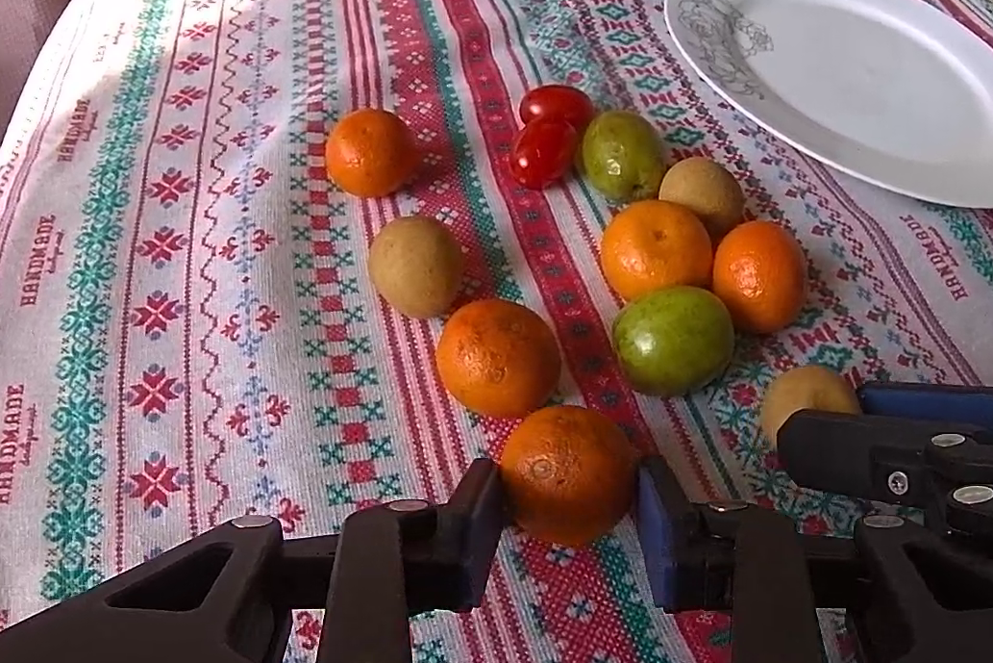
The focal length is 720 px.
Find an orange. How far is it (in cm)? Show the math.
Position in the image: (570, 469)
Edge pixels: (545, 541), (589, 410)
Apparent span = √((589 - 545)² + (541 - 410)²) = 138 px
Real span ≈ 2.8 cm
Distance from the camera = focal length · real span / apparent span = 720 · 2.8 / 138 = 14.6 cm
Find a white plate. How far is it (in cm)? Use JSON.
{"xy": [842, 64], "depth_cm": 31.6}
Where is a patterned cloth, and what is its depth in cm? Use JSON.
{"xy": [175, 347], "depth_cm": 18.6}
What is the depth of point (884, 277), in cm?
23.4
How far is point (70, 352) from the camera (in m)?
0.177
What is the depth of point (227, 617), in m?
0.068
